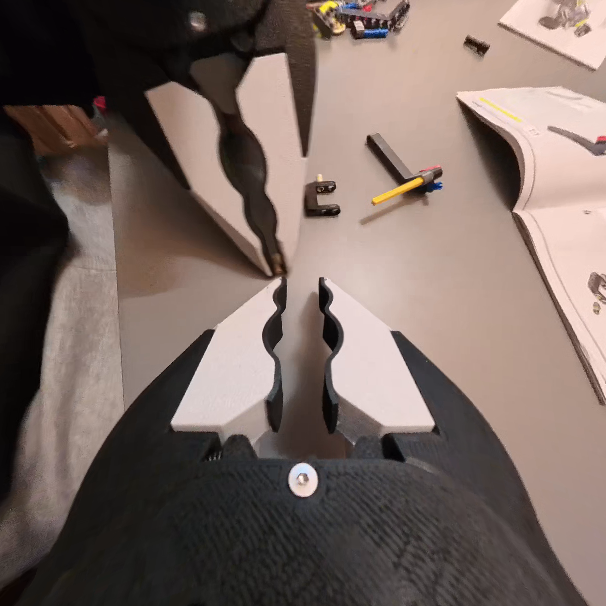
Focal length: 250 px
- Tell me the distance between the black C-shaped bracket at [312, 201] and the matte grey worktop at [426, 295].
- 0.101 m
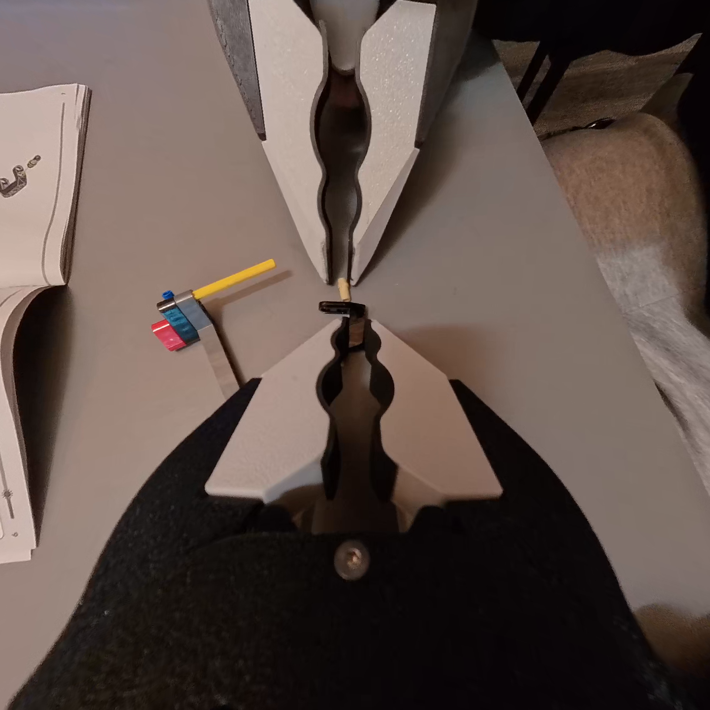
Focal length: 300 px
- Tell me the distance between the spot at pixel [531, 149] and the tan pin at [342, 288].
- 0.151 m
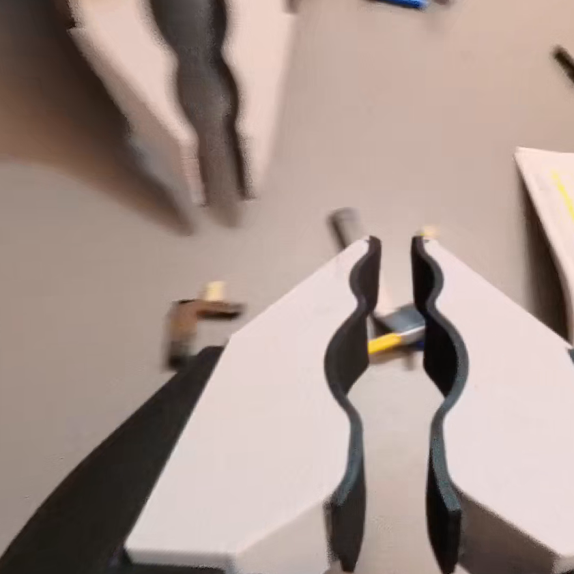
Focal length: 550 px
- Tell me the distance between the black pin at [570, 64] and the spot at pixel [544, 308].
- 0.145 m
